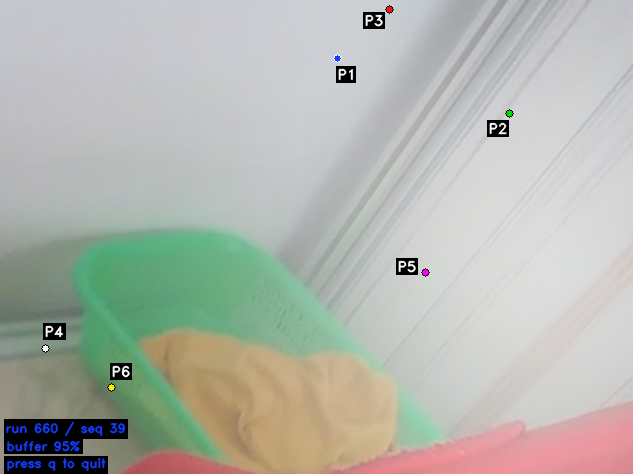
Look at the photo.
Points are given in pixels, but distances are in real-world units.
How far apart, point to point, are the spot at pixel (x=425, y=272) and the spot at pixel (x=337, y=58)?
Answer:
It comes to 255 mm.
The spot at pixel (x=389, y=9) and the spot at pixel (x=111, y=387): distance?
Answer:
469 mm or so.
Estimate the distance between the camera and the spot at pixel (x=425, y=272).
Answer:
It's about 898 mm away.
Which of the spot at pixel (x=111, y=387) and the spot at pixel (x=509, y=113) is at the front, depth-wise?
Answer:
The nearer one is the spot at pixel (x=111, y=387).
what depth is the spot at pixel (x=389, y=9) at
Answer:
825 mm or so.
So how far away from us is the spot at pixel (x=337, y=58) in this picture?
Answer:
Roughly 829 mm from the viewpoint.
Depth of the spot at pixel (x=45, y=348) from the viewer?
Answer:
714 mm.
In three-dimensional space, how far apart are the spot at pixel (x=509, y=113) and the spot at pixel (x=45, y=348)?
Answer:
About 522 mm, straight-line.
